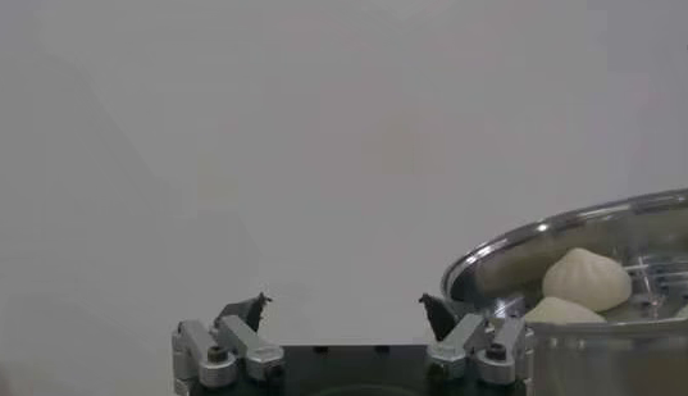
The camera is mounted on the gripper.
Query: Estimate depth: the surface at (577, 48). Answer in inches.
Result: 24.9
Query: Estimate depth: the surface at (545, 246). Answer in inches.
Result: 18.3
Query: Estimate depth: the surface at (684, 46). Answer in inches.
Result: 25.9
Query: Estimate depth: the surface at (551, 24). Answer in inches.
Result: 24.5
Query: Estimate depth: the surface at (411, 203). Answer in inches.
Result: 24.6
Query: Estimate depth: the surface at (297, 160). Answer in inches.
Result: 23.6
